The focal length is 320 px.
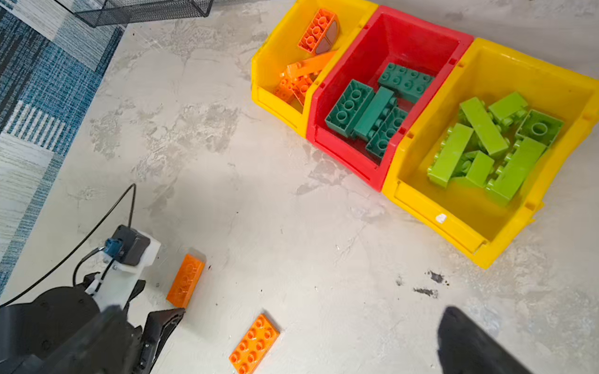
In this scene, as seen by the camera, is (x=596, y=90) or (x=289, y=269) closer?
(x=596, y=90)

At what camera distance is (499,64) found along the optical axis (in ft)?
1.066

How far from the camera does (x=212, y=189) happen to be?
497 millimetres

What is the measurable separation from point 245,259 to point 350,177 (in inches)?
6.94

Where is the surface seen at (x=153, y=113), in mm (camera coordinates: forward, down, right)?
(604, -138, -291)

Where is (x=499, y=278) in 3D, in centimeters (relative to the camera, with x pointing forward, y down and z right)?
(34.1, 8.3, 19.9)

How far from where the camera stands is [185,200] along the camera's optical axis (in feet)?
1.679

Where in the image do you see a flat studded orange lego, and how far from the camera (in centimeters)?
(254,345), 40.1 centimeters

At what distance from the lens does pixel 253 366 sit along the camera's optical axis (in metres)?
0.396

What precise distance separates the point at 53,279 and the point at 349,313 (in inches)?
21.17

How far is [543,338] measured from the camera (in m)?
0.319

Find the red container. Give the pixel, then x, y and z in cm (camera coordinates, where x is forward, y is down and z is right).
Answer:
[418,22], at (35.7, -17.9, 13.7)

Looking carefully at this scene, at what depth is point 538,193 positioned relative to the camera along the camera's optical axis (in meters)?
0.279

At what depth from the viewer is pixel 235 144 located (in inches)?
19.99

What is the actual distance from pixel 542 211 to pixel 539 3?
0.251 metres

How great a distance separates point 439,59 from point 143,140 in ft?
1.697

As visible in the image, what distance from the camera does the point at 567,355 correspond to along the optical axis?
31.1cm

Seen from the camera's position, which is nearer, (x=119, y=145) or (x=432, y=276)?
(x=432, y=276)

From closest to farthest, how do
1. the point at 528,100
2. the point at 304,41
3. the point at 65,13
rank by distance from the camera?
the point at 528,100 → the point at 304,41 → the point at 65,13
